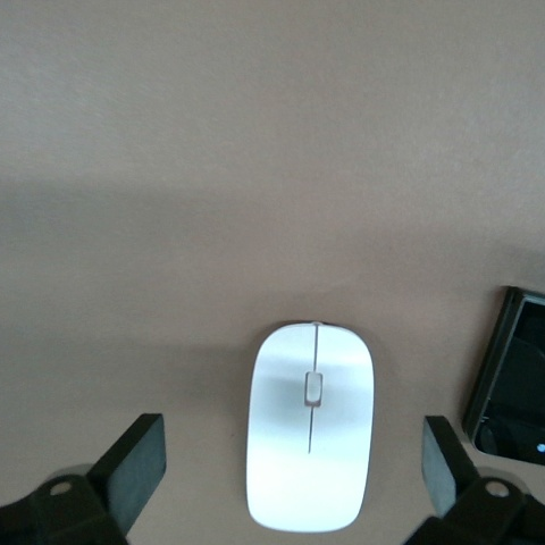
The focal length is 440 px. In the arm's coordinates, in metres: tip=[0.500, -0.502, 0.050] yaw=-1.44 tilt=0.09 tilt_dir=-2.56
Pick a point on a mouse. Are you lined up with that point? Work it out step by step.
Mouse: pixel (310, 422)
Going straight down, the gripper lands at: (295, 404)
Offset right in the image ~ 0.006 m
Offset up in the image ~ -0.010 m
Image right, in the arm's axes = (cos(yaw), sin(yaw)) = (cos(-1.44), sin(-1.44)) = (0.130, -0.991)
Image up, in the arm's axes = (-sin(yaw), cos(yaw)) = (0.991, 0.130)
Move = offset right * image right + offset up * image up = 0.006 * (0.130, -0.991) + (-0.010) * (0.991, 0.130) = (-0.009, -0.007) m
New position = tip + move = (0.500, -0.502) + (-0.009, -0.007) = (0.491, -0.509) m
Length of the move = sqrt((-0.009)**2 + (-0.007)**2) = 0.011 m
Lined up (within 0.02 m)? 0.011 < 0.02, so yes
